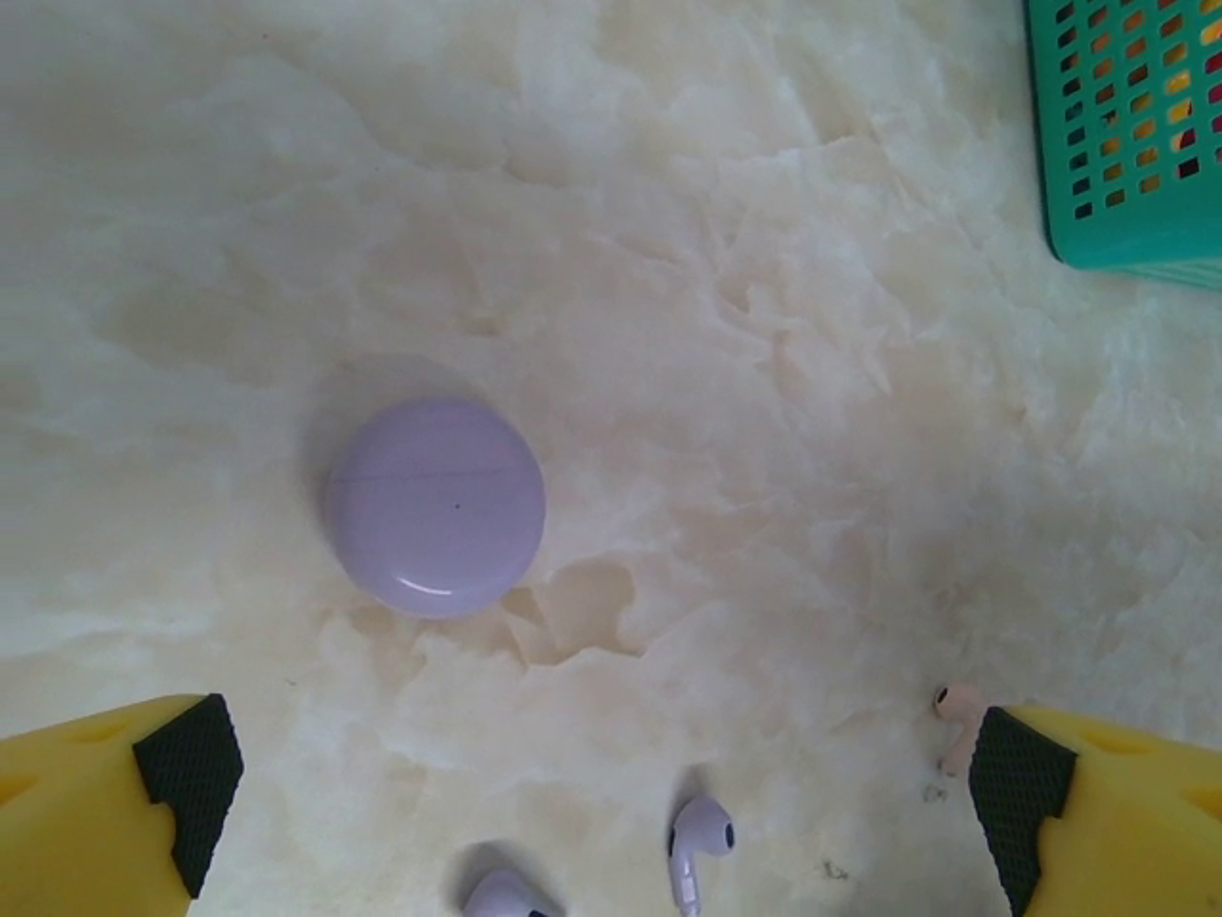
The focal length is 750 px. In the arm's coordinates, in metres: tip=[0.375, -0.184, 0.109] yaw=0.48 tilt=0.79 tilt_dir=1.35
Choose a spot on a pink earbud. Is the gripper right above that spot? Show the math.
Pink earbud: pixel (961, 702)
Going straight down, the gripper lands at: (380, 652)
Offset right in the image ≈ 0.215 m
Offset up in the image ≈ -0.032 m
Image right, in the arm's axes = (cos(yaw), sin(yaw)) = (cos(0.48), sin(0.48)) = (0.887, 0.462)
Image up, in the arm's axes = (-sin(yaw), cos(yaw)) = (-0.462, 0.887)
Move = offset right · image right + offset up · image up = 0.215 · (0.887, 0.462) + (-0.032) · (-0.462, 0.887) = (0.205, 0.071) m
Goal = tip + move = (0.375, -0.184) + (0.205, 0.071) = (0.580, -0.113) m
Distance to move = √(0.205² + 0.071²) = 0.217 m
Lined up (within 0.02 m)? 0.217 ≥ 0.02, so no
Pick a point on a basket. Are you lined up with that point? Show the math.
Basket: pixel (1127, 71)
Going straight down, the gripper lands at: (380, 652)
Offset right in the image ≈ 0.266 m
Offset up in the image ≈ 0.209 m
Image right, in the arm's axes = (cos(yaw), sin(yaw)) = (cos(0.48), sin(0.48)) = (0.887, 0.462)
Image up, in the arm's axes = (-sin(yaw), cos(yaw)) = (-0.462, 0.887)
Move = offset right · image right + offset up · image up = 0.266 · (0.887, 0.462) + 0.209 · (-0.462, 0.887) = (0.139, 0.308) m
Goal = tip + move = (0.375, -0.184) + (0.139, 0.308) = (0.514, 0.124) m
Distance to move = √(0.139² + 0.308²) = 0.338 m
Lined up (within 0.02 m)? 0.338 ≥ 0.02, so no
